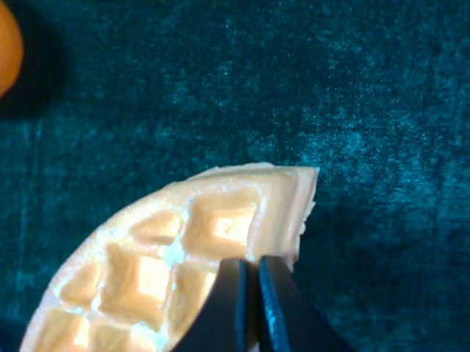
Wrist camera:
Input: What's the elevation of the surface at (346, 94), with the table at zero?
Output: 0.000 m
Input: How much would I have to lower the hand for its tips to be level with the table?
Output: 0.177 m
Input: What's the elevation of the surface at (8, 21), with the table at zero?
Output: 0.038 m
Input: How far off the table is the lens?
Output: 0.290 m
